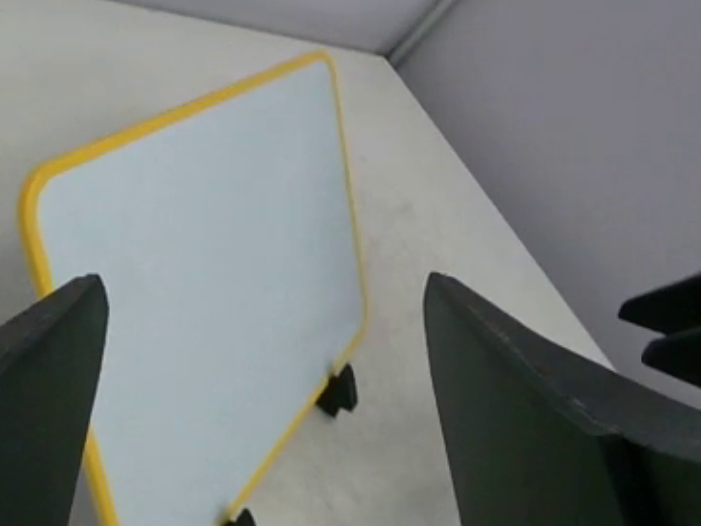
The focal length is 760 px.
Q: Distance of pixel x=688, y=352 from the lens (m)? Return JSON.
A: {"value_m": 0.399}
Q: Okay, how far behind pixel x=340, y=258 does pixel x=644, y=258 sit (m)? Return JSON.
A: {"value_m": 0.404}
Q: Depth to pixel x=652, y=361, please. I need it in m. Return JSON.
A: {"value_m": 0.410}
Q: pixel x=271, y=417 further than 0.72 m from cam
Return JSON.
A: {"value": false}
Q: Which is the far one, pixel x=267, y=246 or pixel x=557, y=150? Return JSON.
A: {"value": "pixel x=557, y=150"}
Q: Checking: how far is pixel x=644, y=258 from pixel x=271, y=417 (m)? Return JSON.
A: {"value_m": 0.623}
